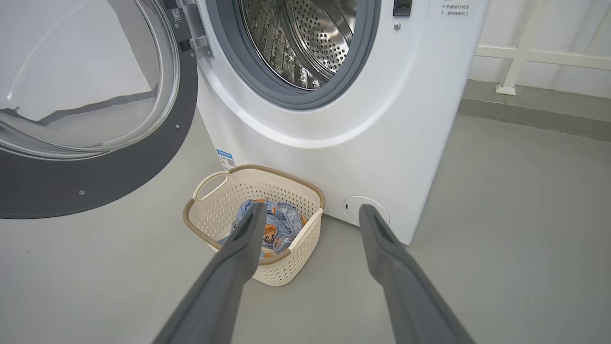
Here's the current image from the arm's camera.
Is the spot at <486, 151> in excess of 1.5 m from the lens? -> No
How much distance separates the camera from the spot at <169, 86>? -> 0.443 m
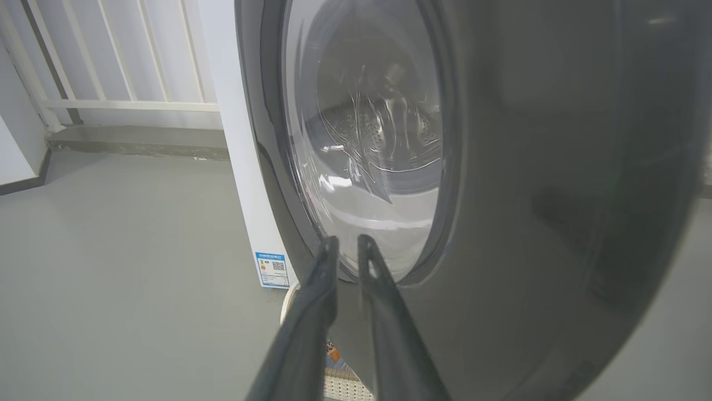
Is the spot at <225, 92> in excess of 0.7 m from the lens? -> No
How much distance separates the camera from the spot at <264, 221>? -> 0.538 m
